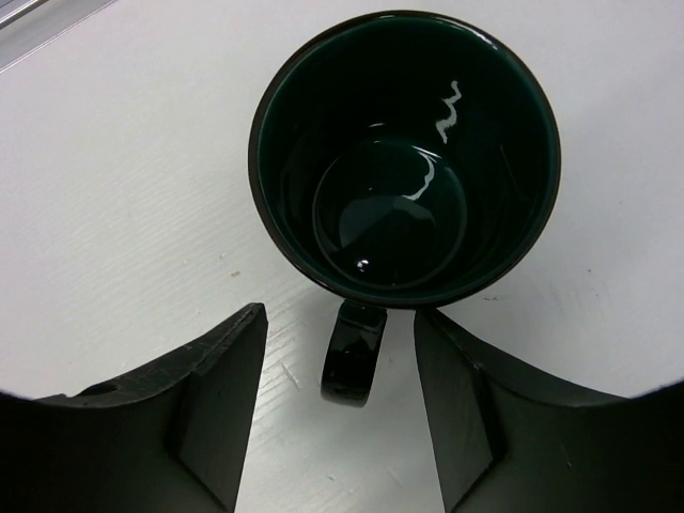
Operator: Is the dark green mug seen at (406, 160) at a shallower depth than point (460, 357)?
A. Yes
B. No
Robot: B.
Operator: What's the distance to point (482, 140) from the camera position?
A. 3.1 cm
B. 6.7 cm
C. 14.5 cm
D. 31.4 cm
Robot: C.
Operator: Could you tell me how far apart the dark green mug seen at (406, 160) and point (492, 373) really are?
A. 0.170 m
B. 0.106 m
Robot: B.
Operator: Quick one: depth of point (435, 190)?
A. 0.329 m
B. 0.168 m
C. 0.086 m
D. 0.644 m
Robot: B.
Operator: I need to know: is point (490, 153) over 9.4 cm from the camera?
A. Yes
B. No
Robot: A.
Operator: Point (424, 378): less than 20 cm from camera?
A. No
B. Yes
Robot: B.
